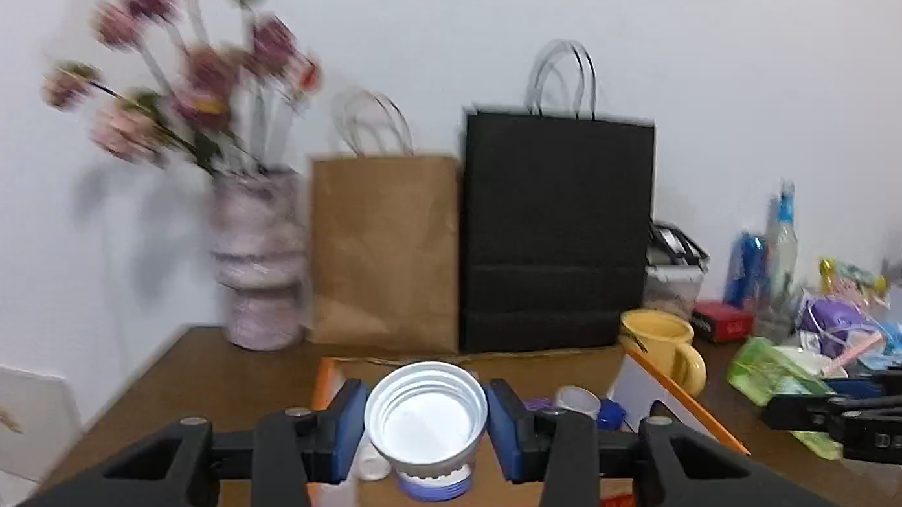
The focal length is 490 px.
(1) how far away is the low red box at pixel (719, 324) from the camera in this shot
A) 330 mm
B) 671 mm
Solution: B)
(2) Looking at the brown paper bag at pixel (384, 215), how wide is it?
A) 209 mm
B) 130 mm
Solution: A)
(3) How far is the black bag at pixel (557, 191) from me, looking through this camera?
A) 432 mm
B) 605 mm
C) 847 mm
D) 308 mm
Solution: B)
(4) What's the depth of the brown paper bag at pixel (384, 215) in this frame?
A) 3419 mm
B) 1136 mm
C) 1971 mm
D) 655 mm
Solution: D)
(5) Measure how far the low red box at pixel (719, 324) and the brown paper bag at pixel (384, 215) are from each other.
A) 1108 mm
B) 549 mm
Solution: B)
